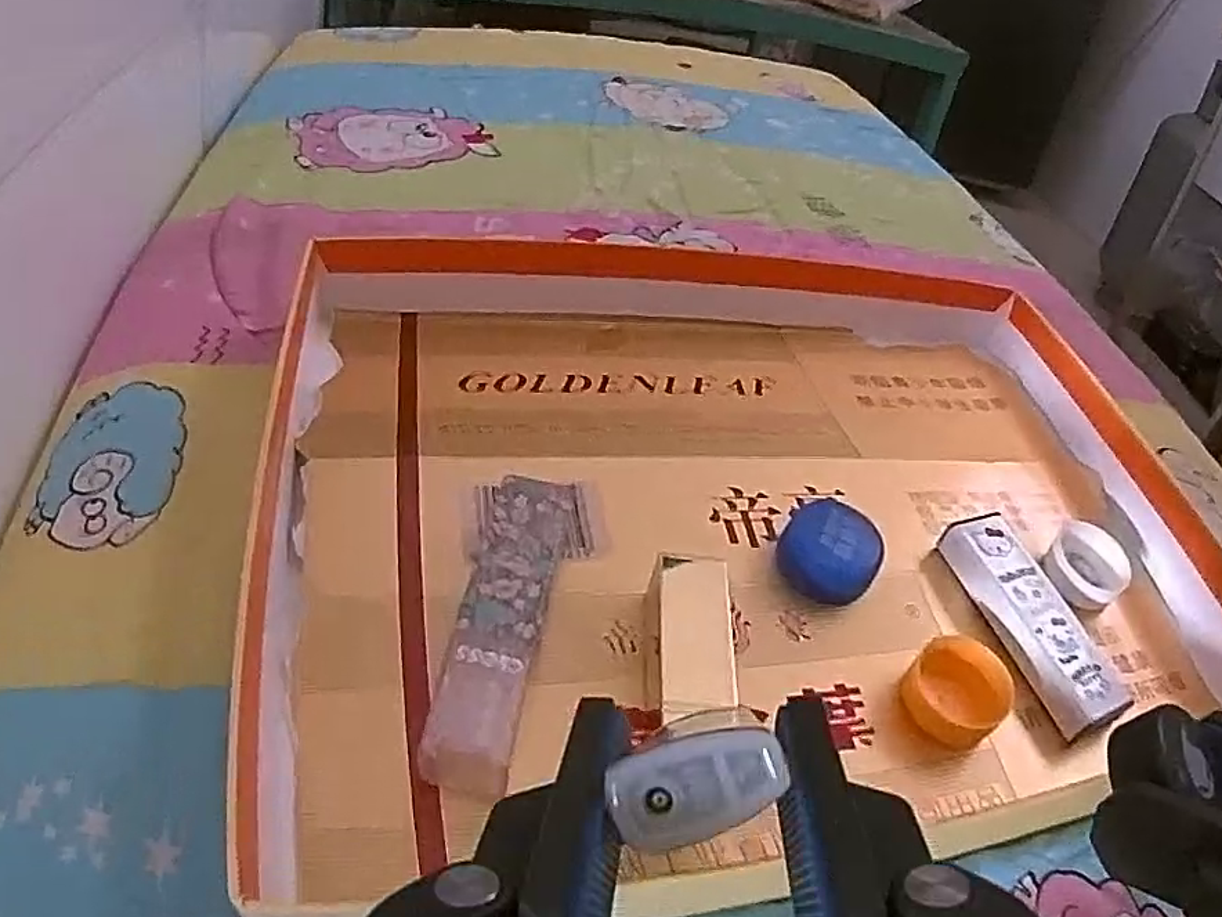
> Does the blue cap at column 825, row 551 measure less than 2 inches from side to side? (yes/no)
yes
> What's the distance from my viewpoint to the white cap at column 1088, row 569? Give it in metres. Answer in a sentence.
The white cap at column 1088, row 569 is at a depth of 0.269 metres.
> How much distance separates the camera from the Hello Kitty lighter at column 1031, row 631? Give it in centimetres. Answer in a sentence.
From the lens, the Hello Kitty lighter at column 1031, row 631 is about 23.6 centimetres away.
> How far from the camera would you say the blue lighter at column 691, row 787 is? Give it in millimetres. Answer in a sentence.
The blue lighter at column 691, row 787 lies at roughly 99 millimetres from the camera.
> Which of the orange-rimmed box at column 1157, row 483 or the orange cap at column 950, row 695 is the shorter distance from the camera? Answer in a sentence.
Of the orange cap at column 950, row 695 and the orange-rimmed box at column 1157, row 483, the one nearer the lens is the orange cap.
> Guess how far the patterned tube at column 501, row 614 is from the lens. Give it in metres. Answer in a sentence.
The range from the camera to the patterned tube at column 501, row 614 is 0.188 metres.
